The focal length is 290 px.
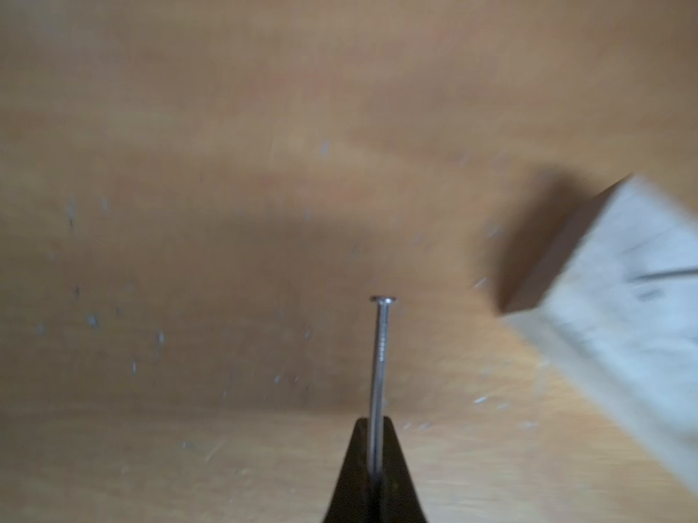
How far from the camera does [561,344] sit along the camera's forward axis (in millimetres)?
123

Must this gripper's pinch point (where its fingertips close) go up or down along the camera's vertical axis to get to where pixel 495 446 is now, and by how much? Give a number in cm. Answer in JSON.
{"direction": "down", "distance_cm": 3.2}

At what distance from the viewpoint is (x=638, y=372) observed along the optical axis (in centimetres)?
10.7

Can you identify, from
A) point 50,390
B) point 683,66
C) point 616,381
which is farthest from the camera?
point 683,66

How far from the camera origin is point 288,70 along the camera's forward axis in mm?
189

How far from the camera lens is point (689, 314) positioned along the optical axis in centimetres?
11.2

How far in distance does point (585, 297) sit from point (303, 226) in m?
0.14

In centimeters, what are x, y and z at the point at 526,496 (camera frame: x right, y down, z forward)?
(8.2, 10.2, 13.0)

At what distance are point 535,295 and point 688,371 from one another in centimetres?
5.9

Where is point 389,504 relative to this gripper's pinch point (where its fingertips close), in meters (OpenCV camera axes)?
(0.002, -0.004, -0.034)

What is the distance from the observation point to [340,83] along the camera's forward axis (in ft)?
0.61

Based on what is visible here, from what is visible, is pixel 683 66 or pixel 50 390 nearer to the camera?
pixel 50 390

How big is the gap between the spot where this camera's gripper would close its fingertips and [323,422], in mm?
54

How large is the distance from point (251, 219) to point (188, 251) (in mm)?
37

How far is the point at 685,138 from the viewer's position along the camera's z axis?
0.17 m

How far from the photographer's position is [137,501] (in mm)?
137

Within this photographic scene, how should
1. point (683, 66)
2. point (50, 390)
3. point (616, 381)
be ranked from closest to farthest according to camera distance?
point (616, 381)
point (50, 390)
point (683, 66)

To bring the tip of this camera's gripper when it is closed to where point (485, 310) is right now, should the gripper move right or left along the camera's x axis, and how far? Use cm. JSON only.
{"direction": "right", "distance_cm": 6.6}

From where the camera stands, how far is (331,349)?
0.15 meters

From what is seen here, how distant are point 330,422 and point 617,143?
224 millimetres

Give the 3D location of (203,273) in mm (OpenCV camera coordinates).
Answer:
(-76, 6, 160)

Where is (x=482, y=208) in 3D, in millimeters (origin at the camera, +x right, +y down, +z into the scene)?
(76, -28, 163)

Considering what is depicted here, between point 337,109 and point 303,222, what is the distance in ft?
0.23

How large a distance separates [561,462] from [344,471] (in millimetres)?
130

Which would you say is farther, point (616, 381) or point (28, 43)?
point (28, 43)

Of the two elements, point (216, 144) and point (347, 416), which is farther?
point (216, 144)

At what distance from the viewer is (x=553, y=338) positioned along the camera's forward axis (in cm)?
12.5
